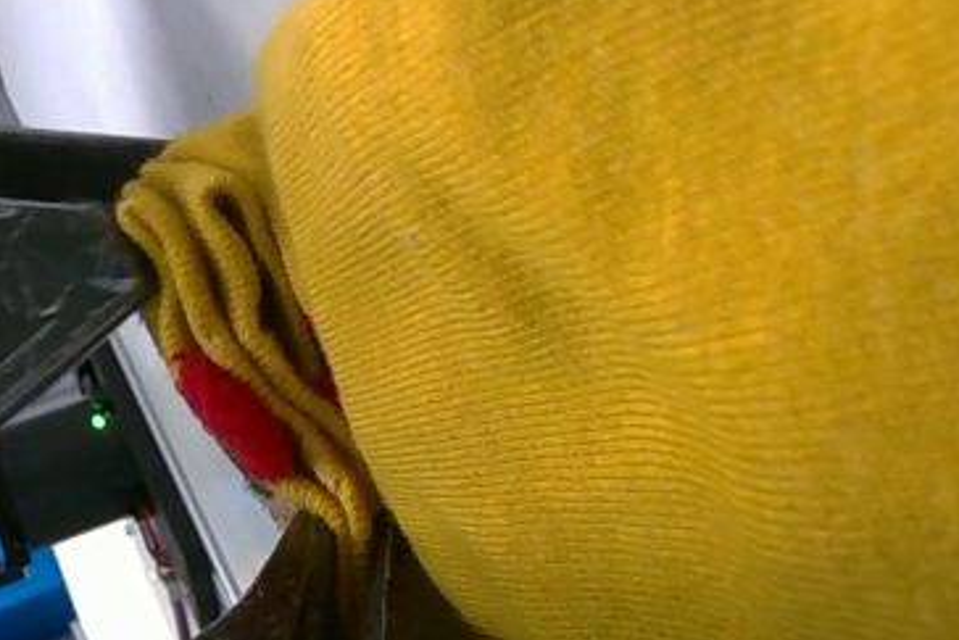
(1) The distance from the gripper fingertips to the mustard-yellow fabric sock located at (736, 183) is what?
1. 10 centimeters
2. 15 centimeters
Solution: 1.
